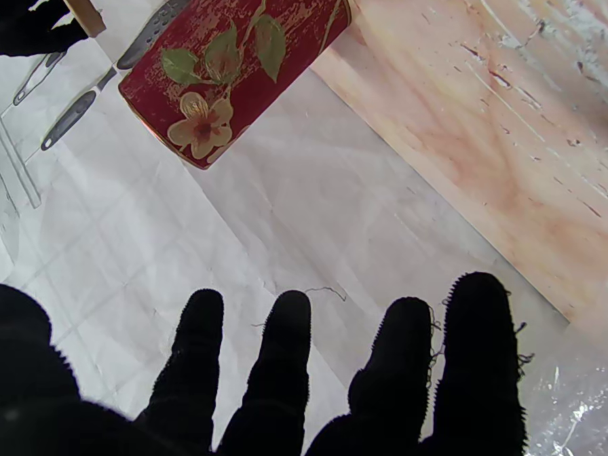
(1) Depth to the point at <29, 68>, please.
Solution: approximately 24.2 inches
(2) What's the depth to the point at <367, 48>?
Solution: approximately 12.8 inches
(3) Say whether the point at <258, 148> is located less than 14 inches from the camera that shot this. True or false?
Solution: false
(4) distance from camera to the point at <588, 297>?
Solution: approximately 13.9 inches
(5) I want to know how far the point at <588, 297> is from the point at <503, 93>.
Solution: approximately 9.1 inches
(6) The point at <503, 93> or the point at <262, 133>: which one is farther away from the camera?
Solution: the point at <262, 133>
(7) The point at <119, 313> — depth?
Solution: approximately 20.6 inches
